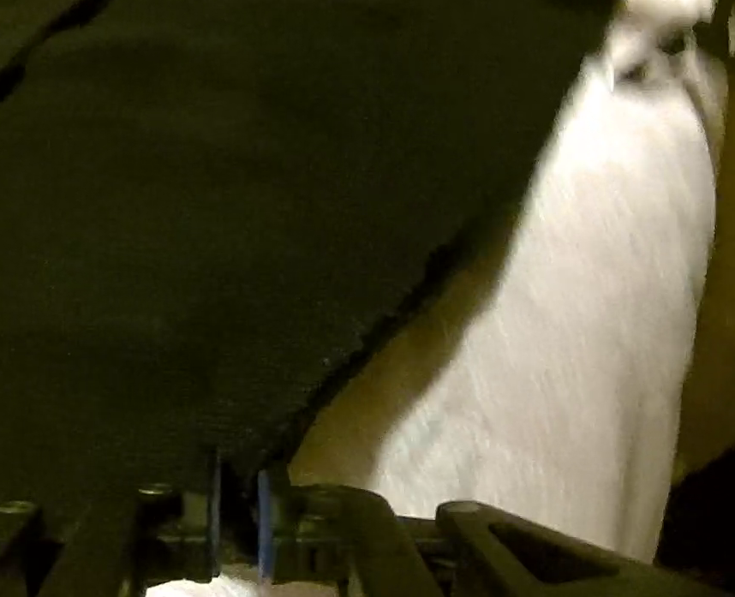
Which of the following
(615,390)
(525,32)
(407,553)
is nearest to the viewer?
(407,553)

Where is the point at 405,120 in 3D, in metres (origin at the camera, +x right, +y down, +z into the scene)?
(0.018, -0.077, 0.269)

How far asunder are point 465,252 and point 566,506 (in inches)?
3.82

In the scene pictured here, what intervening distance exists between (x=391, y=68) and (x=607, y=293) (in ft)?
0.460

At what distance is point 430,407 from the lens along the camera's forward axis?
210mm

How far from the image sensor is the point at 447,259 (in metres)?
0.233

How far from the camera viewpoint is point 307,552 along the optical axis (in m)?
0.098

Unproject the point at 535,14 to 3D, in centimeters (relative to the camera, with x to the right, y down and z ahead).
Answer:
(9.1, -14.3, 29.7)

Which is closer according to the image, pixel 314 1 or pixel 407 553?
pixel 407 553

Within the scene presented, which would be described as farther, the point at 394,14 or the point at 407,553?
the point at 394,14

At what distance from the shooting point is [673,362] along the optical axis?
0.232 meters

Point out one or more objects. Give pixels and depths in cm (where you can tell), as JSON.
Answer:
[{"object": "large black garment", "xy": [171, 148]}, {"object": "white bed cover", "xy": [557, 295], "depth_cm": 22.7}]

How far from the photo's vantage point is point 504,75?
277mm

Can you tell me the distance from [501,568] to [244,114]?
24.3 cm

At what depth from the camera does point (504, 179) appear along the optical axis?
249mm

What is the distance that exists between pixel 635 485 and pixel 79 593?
20.3 cm

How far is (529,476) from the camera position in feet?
0.658

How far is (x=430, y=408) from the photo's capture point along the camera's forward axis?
0.209 metres
